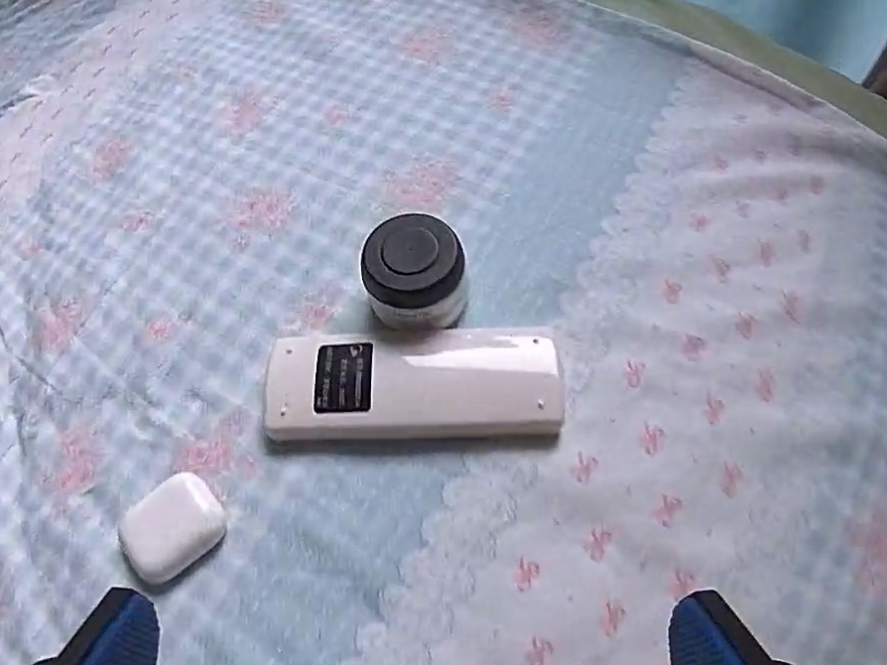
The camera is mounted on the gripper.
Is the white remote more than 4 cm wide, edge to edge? yes
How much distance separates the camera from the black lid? approx. 29.8 cm
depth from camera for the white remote approx. 30.4 cm
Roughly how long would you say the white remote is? approx. 15.3 cm
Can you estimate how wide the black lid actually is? approx. 5.2 cm
